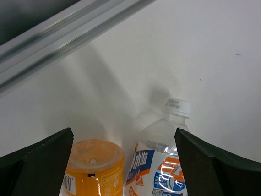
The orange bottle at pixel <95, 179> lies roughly 5.0 centimeters from the fingertips.
